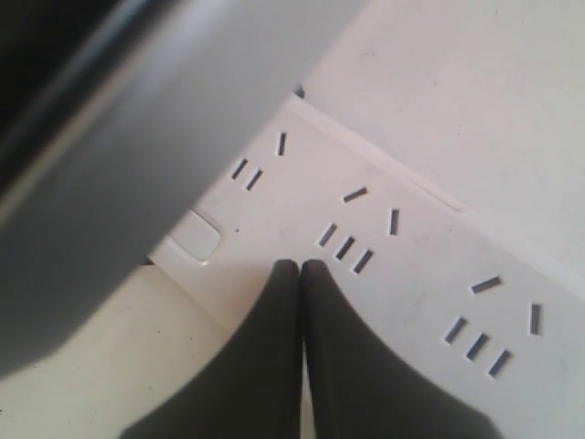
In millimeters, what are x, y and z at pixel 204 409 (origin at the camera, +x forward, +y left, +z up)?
(65, 12, -29)

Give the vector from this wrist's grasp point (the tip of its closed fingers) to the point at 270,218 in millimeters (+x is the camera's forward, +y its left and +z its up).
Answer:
(28, 7, 27)

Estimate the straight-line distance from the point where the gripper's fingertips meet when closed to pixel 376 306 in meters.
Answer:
0.029

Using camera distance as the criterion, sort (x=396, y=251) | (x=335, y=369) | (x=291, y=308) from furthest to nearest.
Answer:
1. (x=396, y=251)
2. (x=291, y=308)
3. (x=335, y=369)

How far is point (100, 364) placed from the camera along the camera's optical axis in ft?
0.544

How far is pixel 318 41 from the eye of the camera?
0.174 m

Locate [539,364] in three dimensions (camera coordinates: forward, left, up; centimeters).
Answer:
(12.2, -6.6, -4.3)

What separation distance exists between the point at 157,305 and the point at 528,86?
5.85 inches

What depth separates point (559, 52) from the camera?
0.488ft

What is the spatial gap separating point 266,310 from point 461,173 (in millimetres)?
86

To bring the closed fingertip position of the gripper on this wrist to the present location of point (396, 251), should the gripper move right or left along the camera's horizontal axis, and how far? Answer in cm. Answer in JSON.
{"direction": "right", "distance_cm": 3.2}

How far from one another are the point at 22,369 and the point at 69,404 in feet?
0.085

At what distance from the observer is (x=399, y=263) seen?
13.6 cm

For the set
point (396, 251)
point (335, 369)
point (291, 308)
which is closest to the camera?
point (335, 369)

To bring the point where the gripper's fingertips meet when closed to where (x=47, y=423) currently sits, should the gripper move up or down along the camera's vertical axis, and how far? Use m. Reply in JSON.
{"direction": "down", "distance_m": 0.049}

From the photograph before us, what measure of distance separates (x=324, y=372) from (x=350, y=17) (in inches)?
5.46

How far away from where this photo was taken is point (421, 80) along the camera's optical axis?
6.30 inches

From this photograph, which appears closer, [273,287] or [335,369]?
[335,369]

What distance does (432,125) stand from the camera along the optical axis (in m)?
0.155

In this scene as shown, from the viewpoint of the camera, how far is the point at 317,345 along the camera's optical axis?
0.087 meters

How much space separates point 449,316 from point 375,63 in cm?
9.2

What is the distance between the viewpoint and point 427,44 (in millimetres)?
162

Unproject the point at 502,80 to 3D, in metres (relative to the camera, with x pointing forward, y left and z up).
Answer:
(0.152, -0.071, 0.041)

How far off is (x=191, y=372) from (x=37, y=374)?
0.064 m

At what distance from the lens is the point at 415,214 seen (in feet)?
0.456

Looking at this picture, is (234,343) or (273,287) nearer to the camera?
(234,343)

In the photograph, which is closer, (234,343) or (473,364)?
(234,343)
